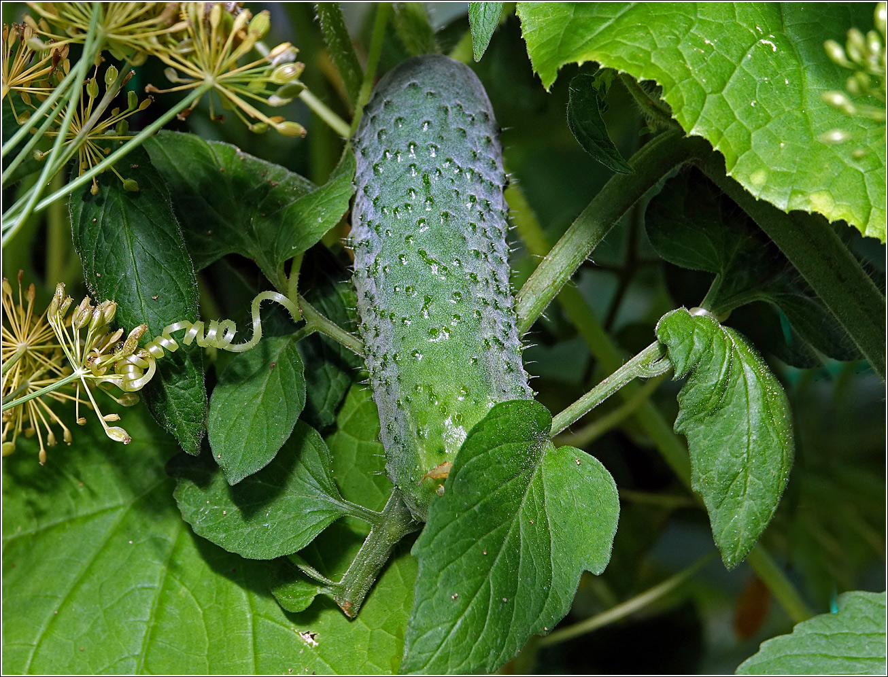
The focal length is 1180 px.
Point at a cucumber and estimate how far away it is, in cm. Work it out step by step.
Pixel: (433, 267)
Opposite edges: (426, 516), (430, 54)
Size in the image = √((430 - 426)² + (516 - 54)²) = 462 px
Physical size ≈ 10.8 cm
Depth = focal length × physical size / size in the image = 1180 × 10.8 / 462 = 27.6 cm
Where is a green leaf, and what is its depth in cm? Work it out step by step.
Pixel: (145, 285)
Opposite edges: (113, 181), (198, 450)
Size in the image = √((198 - 113)² + (450 - 181)²) = 282 px
Physical size ≈ 6.3 cm
Depth = focal length × physical size / size in the image = 1180 × 6.3 / 282 = 26.4 cm
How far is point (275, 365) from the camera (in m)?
0.279
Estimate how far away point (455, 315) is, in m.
0.265
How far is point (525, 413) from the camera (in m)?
0.253
